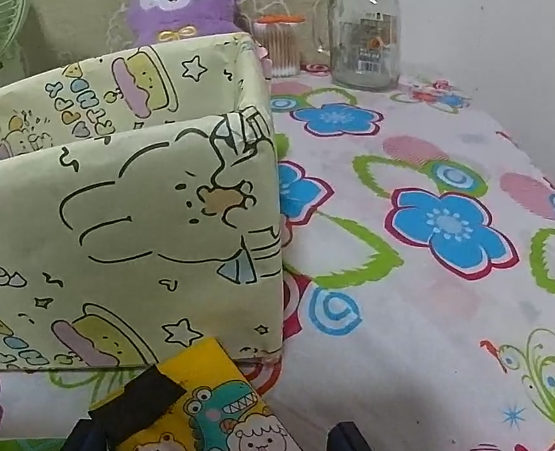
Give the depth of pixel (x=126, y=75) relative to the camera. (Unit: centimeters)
21.3 centimeters
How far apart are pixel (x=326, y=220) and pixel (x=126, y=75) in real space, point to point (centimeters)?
14.3 centimeters
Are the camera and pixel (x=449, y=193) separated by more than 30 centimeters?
no
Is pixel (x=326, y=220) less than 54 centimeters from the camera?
yes
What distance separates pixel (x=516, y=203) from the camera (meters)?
0.248 meters
